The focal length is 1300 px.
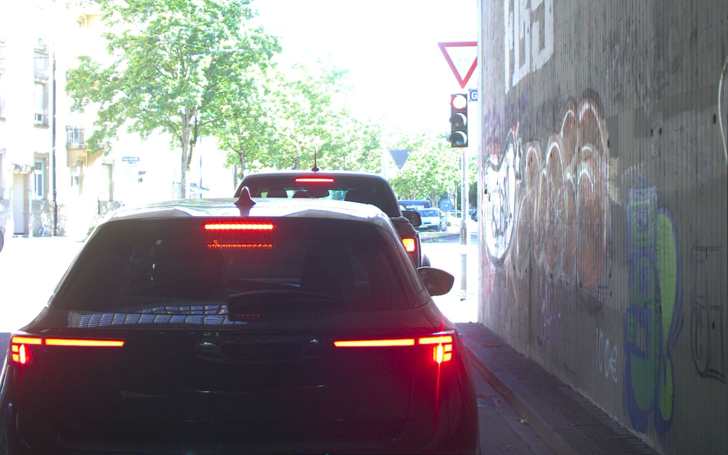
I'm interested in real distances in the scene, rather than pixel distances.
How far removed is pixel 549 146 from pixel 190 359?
7.48m

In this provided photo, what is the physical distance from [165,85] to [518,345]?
4268cm

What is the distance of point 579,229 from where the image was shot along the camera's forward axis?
10040mm

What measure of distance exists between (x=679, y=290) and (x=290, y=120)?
55610 millimetres

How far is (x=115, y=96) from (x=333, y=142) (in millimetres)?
21570

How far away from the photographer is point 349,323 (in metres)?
4.46

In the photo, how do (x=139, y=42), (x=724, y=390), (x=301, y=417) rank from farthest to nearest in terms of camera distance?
1. (x=139, y=42)
2. (x=724, y=390)
3. (x=301, y=417)

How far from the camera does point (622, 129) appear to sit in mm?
8583

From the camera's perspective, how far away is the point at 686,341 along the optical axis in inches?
271

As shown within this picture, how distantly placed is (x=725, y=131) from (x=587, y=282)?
3536mm

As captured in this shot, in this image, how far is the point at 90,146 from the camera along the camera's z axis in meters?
61.7

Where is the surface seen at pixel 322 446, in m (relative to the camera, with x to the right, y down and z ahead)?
(-0.13, 0.73, 4.29)

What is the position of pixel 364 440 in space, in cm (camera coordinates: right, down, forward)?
(1, 75, 452)

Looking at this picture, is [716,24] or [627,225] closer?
[716,24]

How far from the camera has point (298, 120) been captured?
65.3m

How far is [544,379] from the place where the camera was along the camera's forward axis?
10.8 m

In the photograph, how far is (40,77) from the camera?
58.0 m

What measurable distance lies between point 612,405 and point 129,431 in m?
5.25

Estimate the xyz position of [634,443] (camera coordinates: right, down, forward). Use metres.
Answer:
(1.65, 1.33, 7.87)

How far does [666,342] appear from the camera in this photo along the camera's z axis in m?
7.36

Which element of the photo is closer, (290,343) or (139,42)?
(290,343)

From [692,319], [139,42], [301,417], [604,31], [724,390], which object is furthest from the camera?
[139,42]

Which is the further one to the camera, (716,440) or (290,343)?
(716,440)
